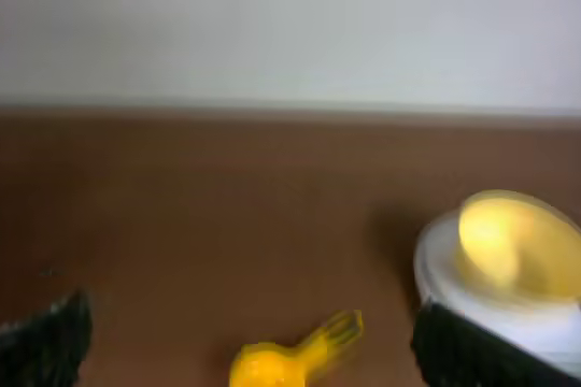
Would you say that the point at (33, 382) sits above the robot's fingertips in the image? No
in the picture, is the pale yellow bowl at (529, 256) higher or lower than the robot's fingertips Higher
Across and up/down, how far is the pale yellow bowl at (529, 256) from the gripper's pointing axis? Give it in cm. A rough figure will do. 29 cm to the right; 15 cm down
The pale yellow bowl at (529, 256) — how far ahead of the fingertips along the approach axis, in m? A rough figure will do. Approx. 0.23 m
